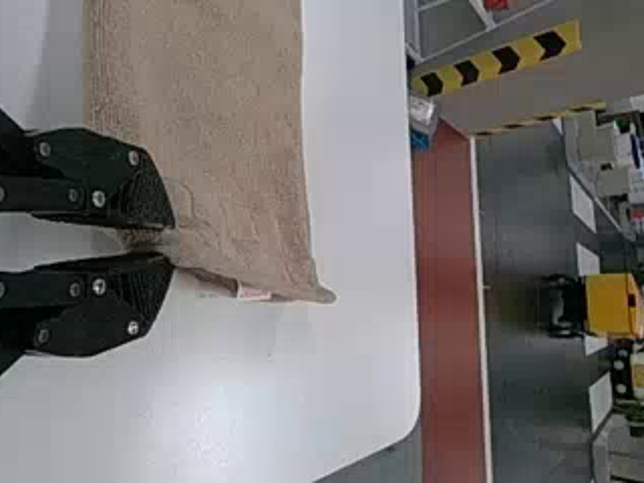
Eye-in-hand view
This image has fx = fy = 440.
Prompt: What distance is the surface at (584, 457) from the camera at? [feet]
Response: 16.7

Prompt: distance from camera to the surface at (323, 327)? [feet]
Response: 1.2

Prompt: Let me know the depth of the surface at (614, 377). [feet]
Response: 24.0

